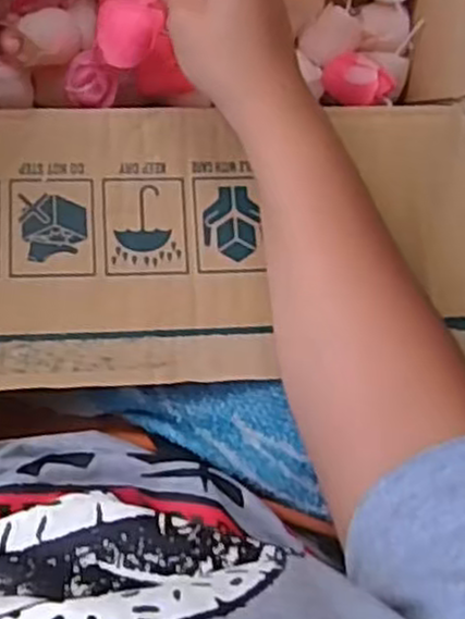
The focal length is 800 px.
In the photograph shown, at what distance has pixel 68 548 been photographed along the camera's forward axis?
0.345 metres

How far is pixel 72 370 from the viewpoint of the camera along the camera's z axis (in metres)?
0.412

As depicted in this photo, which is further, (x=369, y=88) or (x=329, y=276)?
(x=369, y=88)

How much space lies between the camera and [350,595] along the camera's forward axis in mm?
312

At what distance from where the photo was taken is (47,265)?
0.417 meters

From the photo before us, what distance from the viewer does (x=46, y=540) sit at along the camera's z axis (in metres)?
0.344

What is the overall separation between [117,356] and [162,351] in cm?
2.4

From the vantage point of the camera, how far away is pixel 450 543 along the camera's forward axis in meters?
0.333

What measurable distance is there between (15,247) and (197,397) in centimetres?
12.8

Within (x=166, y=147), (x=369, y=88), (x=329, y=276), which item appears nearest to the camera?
(x=329, y=276)

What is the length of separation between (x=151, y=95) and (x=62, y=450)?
229 millimetres

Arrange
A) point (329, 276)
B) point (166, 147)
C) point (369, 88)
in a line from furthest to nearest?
point (369, 88) > point (166, 147) > point (329, 276)

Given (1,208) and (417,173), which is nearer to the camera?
(1,208)

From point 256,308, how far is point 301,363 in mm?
47

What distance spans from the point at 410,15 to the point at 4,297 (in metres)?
0.330

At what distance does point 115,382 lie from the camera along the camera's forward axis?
41.8 centimetres

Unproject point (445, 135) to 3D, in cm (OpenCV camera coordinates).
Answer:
(12.4, -10.2, 46.9)

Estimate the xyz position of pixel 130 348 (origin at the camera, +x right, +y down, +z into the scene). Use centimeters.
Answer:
(-5.4, 2.0, 42.3)

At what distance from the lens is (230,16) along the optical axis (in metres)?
0.381

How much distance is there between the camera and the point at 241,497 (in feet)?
1.389

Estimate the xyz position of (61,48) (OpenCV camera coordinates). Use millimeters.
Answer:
(-107, -164, 478)

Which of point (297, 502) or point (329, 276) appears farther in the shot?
point (297, 502)

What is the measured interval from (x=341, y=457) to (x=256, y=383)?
0.072 metres
